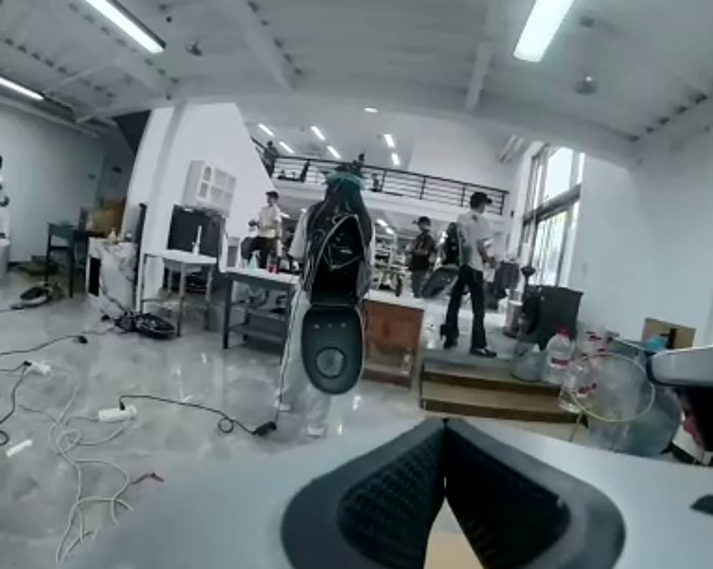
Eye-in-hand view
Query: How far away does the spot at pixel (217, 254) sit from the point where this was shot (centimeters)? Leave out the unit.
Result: 381
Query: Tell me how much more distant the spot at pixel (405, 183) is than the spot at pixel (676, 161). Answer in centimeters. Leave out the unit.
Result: 495
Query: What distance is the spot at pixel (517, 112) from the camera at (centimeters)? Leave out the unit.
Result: 222
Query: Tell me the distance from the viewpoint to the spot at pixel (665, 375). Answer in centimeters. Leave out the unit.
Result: 12
